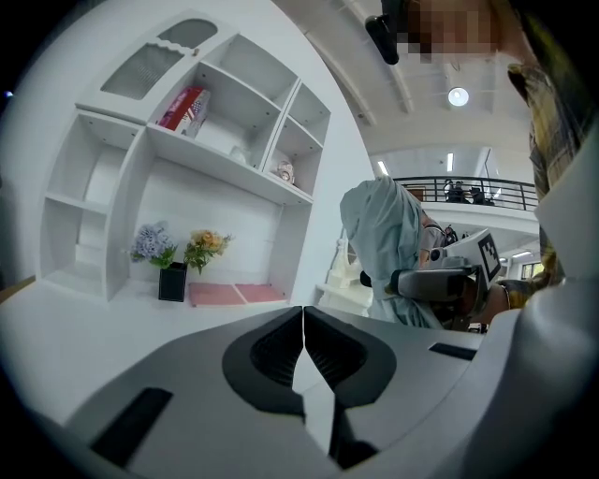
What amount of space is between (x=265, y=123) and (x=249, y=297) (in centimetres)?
80.0

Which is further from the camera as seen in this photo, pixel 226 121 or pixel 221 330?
pixel 226 121

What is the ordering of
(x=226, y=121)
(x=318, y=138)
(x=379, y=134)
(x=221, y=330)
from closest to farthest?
(x=221, y=330) < (x=226, y=121) < (x=318, y=138) < (x=379, y=134)

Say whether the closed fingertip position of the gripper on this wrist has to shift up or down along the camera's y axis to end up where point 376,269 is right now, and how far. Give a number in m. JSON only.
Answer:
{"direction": "up", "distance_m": 0.020}

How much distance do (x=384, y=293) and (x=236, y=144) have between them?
799 millimetres

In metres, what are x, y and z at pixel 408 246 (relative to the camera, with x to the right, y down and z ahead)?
(0.102, 0.009, 0.114)

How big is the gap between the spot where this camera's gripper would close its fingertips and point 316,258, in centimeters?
102.4

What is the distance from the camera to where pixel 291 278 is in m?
0.662

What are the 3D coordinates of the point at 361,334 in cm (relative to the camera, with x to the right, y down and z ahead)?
(3.2, 5.2, 6.3)

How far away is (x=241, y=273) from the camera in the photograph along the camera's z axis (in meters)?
0.693

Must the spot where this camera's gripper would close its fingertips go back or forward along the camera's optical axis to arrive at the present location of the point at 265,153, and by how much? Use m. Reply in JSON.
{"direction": "forward", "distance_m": 0.357}

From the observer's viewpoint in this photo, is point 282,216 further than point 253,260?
Yes

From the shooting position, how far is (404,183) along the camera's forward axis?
136.80 inches

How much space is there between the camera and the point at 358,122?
12.715 feet

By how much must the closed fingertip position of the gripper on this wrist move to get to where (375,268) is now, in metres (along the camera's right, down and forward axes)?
(0.069, -0.021, 0.024)

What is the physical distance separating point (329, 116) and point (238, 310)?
108.7 centimetres

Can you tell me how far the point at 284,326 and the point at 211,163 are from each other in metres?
0.562

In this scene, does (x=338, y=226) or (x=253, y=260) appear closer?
(x=253, y=260)

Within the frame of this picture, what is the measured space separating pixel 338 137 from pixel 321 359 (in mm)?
1528

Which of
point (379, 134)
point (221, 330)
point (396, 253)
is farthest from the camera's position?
point (379, 134)

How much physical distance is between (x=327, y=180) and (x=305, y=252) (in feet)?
2.322

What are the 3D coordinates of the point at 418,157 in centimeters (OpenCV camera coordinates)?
(377.1, -255.3, 337.0)

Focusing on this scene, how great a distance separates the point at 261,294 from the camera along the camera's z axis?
2.079ft

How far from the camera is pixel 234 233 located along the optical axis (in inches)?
25.69

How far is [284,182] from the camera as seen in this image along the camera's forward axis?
540 millimetres

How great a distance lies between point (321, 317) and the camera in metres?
0.085

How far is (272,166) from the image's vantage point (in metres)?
0.740
